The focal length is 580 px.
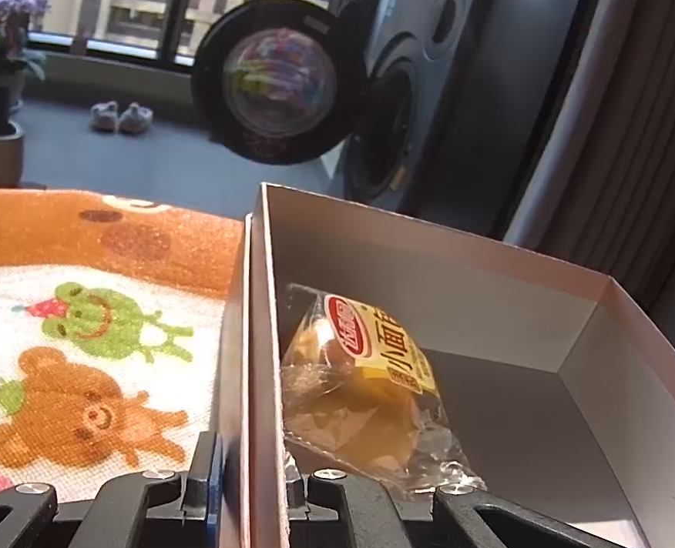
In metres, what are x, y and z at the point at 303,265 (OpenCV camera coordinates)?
(-0.015, -0.004, 0.247)

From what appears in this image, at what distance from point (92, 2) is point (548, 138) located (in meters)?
2.130

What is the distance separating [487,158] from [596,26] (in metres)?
0.336

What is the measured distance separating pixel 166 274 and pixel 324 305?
10.7 centimetres

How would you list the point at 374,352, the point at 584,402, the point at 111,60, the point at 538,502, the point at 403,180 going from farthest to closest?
1. the point at 111,60
2. the point at 403,180
3. the point at 584,402
4. the point at 538,502
5. the point at 374,352

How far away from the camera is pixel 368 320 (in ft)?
0.670

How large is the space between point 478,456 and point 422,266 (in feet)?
0.289

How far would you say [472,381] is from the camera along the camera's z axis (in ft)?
0.905

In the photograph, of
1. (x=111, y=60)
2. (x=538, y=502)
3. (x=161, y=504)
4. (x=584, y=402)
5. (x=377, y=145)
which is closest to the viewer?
(x=161, y=504)

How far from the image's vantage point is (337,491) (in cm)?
9.4

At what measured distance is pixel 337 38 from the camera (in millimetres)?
1535

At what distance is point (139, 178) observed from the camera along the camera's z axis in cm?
168.1

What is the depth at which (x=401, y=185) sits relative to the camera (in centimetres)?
125.4

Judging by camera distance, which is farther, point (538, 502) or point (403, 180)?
point (403, 180)

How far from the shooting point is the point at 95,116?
1946mm

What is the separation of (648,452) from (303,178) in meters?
1.833

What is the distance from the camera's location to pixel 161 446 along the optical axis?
18.3 cm

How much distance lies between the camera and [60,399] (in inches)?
7.07

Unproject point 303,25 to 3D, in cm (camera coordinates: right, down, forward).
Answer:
(-7.4, -70.3, 151.9)

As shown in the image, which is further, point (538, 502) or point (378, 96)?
point (378, 96)

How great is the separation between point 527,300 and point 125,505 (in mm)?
240

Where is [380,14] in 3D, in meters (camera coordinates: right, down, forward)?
(0.165, -0.855, 1.768)

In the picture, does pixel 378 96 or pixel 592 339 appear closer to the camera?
pixel 592 339
